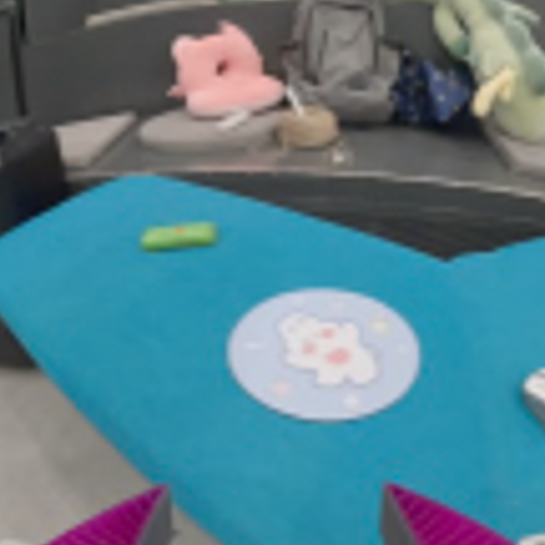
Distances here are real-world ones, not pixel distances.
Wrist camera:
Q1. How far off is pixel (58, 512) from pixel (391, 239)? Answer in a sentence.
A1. That's roughly 91.3 cm.

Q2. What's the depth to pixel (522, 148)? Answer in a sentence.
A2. Its depth is about 101.3 cm.

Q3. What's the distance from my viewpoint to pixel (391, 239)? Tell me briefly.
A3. Looks like 97.5 cm.

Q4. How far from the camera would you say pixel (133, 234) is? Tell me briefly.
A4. Somewhere near 71.3 cm.

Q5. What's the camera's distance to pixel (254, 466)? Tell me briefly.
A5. About 34.7 cm.

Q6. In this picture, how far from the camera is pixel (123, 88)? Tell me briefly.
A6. Around 141.1 cm.

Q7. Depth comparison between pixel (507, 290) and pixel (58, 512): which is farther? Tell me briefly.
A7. Probably pixel (58, 512).

